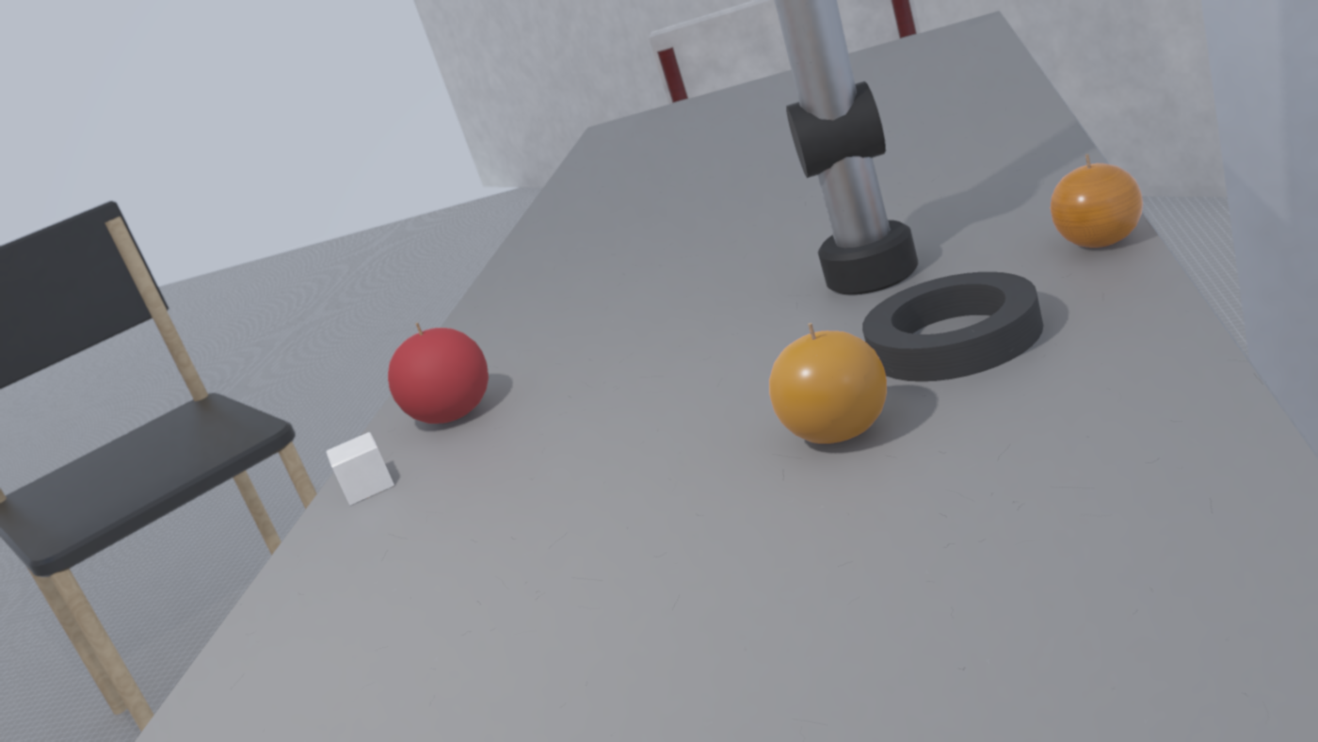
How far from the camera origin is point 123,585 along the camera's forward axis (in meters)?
2.798

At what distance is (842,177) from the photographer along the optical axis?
928 millimetres

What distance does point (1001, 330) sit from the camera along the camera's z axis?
2.526 ft

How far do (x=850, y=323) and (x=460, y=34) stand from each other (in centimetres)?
449.4

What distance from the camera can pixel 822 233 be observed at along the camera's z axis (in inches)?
43.94

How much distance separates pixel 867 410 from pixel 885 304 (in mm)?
157

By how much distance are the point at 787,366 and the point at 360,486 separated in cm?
34.0

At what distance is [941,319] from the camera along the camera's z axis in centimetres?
86.4

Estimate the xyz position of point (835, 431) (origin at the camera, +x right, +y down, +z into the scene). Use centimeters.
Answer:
(10.4, 3.6, 72.4)

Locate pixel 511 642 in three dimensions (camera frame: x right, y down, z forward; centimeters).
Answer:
(-7.9, 14.5, 66.0)

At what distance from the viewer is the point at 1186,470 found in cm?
61.4

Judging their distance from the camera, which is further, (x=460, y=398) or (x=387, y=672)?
(x=460, y=398)

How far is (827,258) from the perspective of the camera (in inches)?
37.64

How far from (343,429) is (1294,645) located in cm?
299.6

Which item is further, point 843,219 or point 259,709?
point 843,219

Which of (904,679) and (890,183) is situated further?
(890,183)

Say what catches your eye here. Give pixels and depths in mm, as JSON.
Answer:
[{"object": "cube", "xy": [360, 468], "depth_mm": 881}]

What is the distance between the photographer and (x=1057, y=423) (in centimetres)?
69.3
